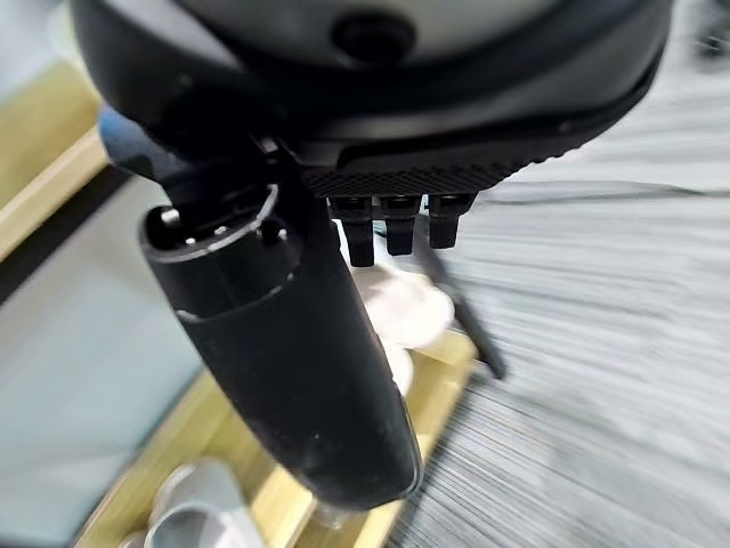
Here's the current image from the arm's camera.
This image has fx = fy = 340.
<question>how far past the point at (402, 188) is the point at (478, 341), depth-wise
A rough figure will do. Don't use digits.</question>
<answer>fifty-five centimetres</answer>
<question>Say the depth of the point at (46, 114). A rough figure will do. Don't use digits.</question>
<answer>thirty-six centimetres</answer>
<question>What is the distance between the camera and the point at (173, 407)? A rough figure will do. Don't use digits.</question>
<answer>forty-eight centimetres</answer>
